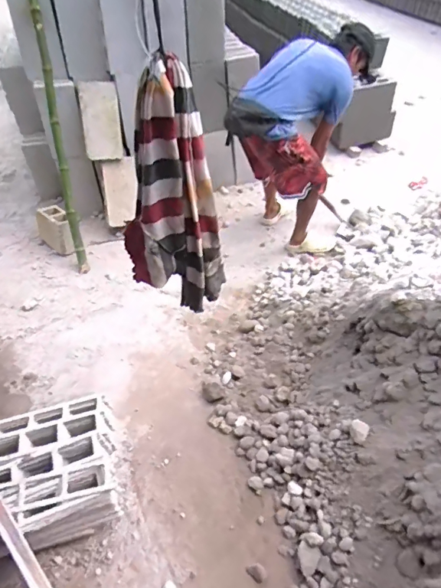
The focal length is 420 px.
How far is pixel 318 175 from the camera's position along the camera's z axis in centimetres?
202.1

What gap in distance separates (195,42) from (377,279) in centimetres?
167.1

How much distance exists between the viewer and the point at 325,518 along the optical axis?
1.239m

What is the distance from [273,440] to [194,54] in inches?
84.80

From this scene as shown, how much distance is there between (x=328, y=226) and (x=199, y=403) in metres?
1.378

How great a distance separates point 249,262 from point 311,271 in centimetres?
37.8

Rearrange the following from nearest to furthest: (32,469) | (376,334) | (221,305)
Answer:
(32,469) < (376,334) < (221,305)

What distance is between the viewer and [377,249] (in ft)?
7.100

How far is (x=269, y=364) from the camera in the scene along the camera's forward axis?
175.0cm

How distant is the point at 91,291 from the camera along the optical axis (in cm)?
222.5

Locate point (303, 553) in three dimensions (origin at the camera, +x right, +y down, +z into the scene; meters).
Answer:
(0.238, 0.744, 1.219)

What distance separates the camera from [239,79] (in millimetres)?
2619

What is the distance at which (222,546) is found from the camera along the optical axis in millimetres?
1281

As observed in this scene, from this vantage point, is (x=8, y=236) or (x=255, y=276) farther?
(x=8, y=236)

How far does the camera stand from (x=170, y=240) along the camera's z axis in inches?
28.99

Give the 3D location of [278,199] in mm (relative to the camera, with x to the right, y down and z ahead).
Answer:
(349, -572, 2568)

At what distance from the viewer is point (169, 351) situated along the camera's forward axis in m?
1.837

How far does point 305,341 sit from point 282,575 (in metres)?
0.817

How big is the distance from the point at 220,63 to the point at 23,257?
160.9 cm

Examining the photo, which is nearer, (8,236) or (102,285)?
(102,285)

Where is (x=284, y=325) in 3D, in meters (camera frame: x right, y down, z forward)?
(0.275, 0.137, 1.825)

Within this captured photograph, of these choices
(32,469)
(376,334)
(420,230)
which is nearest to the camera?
(32,469)

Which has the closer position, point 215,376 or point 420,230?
point 215,376
